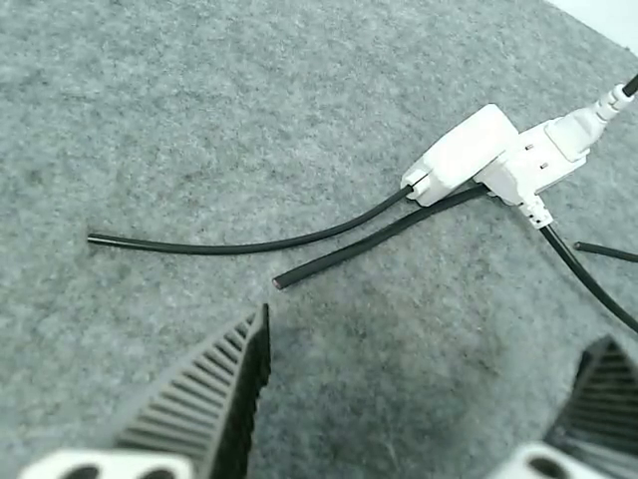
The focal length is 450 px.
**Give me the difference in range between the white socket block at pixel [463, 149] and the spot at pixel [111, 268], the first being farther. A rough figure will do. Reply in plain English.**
Close to 38 millimeters.

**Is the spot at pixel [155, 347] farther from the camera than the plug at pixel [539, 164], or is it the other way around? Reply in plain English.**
That would be the plug at pixel [539, 164].

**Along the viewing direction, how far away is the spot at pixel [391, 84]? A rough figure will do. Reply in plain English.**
246 millimeters, roughly.

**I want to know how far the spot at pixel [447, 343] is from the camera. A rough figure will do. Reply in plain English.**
It's roughly 184 millimeters from the lens.

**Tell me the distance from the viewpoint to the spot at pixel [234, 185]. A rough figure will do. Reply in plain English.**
Estimated at 185 millimeters.

